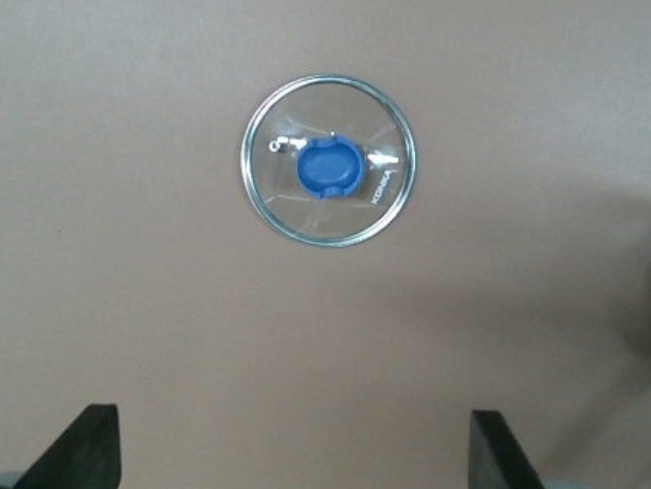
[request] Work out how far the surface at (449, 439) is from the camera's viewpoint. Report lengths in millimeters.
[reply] Approx. 658 millimetres.
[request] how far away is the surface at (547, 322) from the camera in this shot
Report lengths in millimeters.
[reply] Approx. 628 millimetres.
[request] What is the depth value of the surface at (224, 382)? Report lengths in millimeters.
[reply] Approx. 645 millimetres.
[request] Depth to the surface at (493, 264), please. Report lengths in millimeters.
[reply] Approx. 615 millimetres.
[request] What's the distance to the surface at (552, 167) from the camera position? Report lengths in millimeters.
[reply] Approx. 593 millimetres.
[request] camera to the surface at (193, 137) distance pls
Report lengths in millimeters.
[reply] Approx. 588 millimetres.
